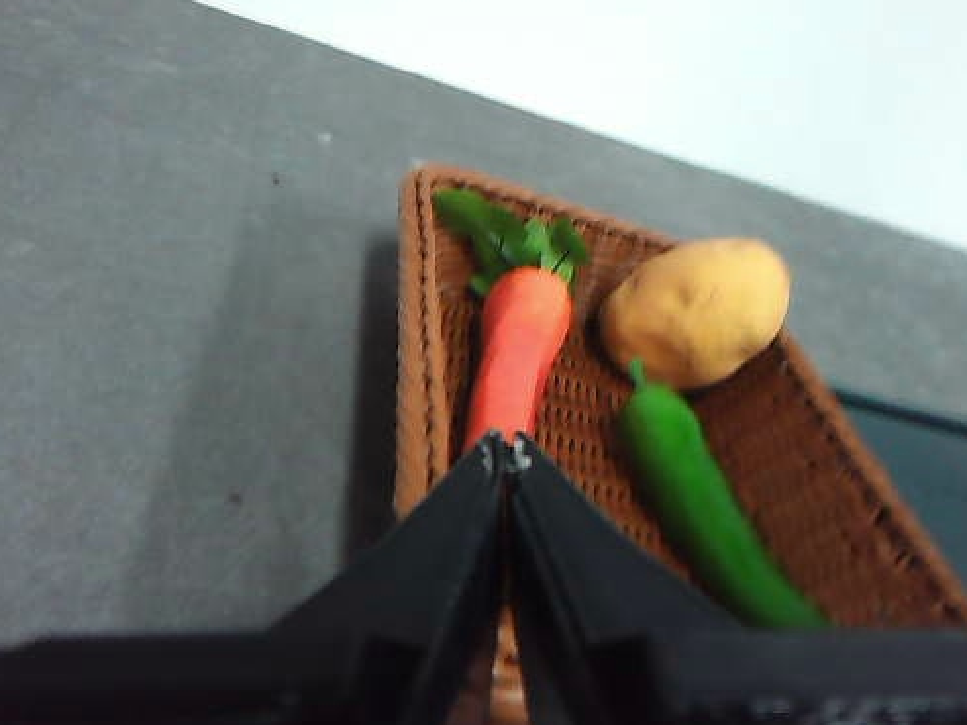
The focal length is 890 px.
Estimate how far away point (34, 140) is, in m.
0.439
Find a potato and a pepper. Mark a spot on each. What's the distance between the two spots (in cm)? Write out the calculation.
Potato: at (697, 312), depth ≈ 39.3 cm
Pepper: at (707, 498), depth ≈ 33.1 cm
Gap across the image ≈ 6.8 cm
Depth gap = 39.3 - 33.1 = 6.2 cm
Total distance = sqrt(gap across the image^2 + depth gap^2) = sqrt(6.8^2 + 6.2^2) = 9.2 cm
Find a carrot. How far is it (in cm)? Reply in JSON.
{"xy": [520, 351], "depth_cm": 35.2}
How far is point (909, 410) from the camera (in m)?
0.553
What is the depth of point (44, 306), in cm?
33.8
